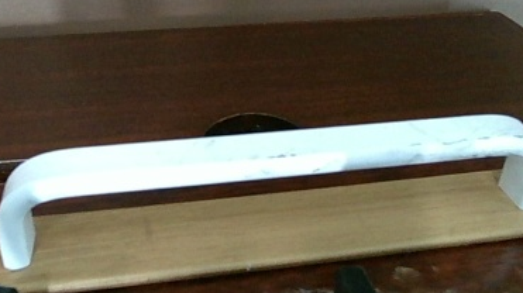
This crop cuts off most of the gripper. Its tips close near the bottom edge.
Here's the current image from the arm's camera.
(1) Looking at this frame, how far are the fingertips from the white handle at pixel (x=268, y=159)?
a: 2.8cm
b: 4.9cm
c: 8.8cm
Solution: b
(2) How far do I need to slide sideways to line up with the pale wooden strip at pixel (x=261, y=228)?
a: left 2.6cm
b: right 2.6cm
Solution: b
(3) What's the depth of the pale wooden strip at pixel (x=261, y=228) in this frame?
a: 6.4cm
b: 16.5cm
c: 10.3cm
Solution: b
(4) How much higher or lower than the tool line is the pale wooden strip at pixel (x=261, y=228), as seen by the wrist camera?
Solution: Up 1.5cm
